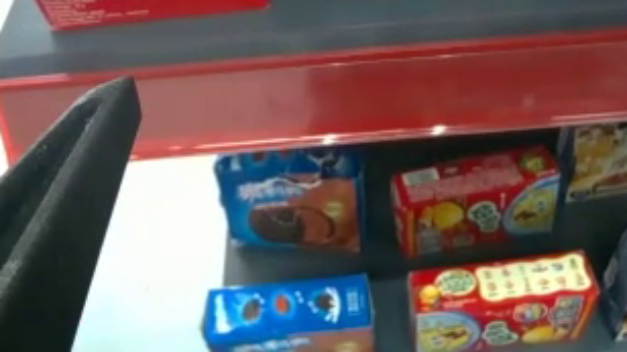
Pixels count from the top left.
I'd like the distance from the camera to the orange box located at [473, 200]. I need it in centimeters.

About 62.0 cm.

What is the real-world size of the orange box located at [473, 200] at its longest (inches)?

About 6.0 in.

